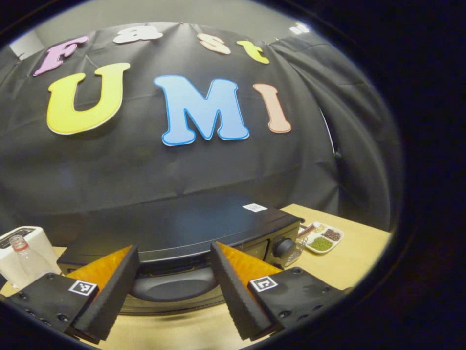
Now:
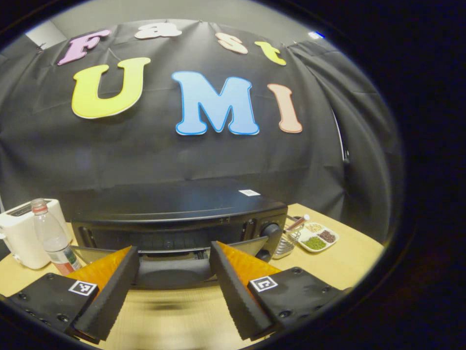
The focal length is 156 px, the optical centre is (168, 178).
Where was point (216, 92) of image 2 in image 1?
[202, 96]
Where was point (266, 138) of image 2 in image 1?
[257, 141]
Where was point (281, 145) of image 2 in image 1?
[272, 146]
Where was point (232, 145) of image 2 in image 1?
[223, 151]
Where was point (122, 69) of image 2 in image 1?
[99, 76]
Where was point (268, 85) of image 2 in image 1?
[254, 85]
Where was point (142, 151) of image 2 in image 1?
[127, 166]
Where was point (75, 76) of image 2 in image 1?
[49, 87]
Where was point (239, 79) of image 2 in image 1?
[225, 80]
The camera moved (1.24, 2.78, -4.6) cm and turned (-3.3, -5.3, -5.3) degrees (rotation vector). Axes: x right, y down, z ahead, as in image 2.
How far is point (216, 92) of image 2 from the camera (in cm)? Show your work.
Match in image 1: (202, 96)
Lens distortion: too large to triangulate
Depth ≈ 51.7 cm
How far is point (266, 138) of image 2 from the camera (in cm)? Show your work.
Match in image 1: (257, 141)
Lens distortion: too large to triangulate
Depth ≈ 54.9 cm
